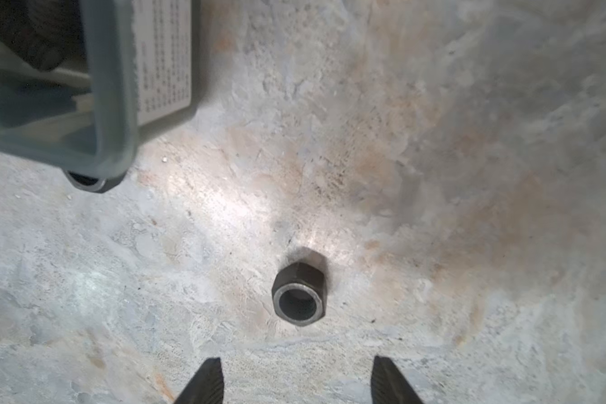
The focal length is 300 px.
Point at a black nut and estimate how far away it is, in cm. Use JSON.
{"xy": [300, 281], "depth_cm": 11.5}
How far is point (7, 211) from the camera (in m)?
0.143
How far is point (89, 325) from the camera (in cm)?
16.5
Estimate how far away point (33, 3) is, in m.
0.091
